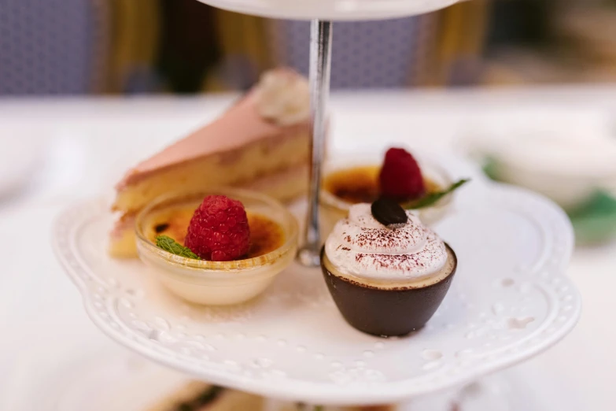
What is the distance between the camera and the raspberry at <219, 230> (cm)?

31.4

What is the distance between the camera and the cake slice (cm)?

39.0

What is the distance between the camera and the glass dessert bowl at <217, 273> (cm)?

31.2

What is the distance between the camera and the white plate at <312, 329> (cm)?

32.0

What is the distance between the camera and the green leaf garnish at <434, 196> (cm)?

35.5

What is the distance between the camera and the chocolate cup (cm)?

30.6

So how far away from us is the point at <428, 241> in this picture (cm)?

31.6

